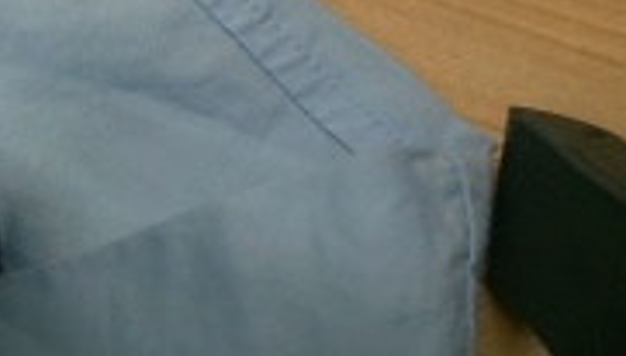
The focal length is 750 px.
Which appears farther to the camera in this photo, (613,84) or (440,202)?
(613,84)

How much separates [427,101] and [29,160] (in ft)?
0.163

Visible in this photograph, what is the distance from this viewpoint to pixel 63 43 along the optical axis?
3.96 inches

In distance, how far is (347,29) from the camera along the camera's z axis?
0.113 meters

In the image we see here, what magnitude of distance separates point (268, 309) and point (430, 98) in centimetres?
3.3

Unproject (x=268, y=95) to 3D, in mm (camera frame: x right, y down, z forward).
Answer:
(-6, -10, 93)

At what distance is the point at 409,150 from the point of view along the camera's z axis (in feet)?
0.301

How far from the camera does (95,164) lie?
0.090 m

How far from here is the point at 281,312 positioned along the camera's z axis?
8.6 cm

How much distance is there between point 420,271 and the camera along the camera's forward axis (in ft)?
0.288

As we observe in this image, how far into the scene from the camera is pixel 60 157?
0.090 metres

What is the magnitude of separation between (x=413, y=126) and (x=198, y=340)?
3.6 centimetres

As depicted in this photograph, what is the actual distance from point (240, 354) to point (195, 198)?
0.019 metres

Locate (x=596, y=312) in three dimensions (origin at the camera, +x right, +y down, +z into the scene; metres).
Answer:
(0.027, 0.013, 0.081)

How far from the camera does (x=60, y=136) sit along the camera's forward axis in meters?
0.090

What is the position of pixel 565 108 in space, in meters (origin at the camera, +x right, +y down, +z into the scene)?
(0.037, -0.011, 0.119)

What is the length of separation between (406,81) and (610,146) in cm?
2.4

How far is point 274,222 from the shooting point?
8.7 cm

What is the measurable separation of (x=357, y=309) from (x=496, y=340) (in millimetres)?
22

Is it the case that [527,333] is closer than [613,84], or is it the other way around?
[527,333]
